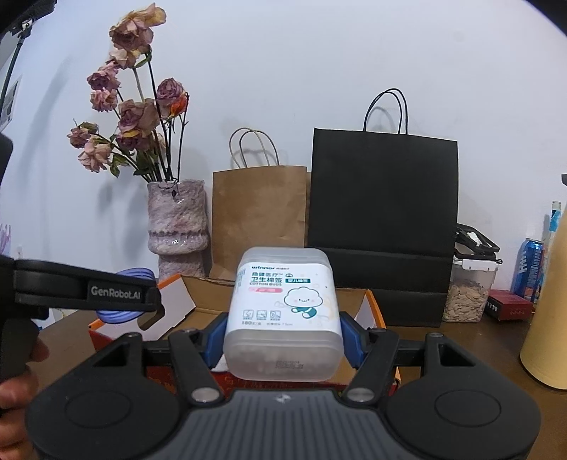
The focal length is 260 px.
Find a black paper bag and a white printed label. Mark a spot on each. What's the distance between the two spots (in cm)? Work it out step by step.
Black paper bag: at (385, 200), depth ≈ 39.8 cm
White printed label: at (278, 296), depth ≈ 13.5 cm
Offset in the image plane ≈ 19.8 cm
Depth offset = 39.8 − 13.5 = 26.3 cm
Distance = √(offset in the image plane² + depth offset²) = √(19.8² + 26.3²) = 32.9 cm
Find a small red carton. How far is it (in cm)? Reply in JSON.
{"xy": [503, 305], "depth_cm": 38.1}
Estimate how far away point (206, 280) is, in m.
0.446
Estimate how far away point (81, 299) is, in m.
0.091
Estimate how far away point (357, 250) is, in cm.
42.3
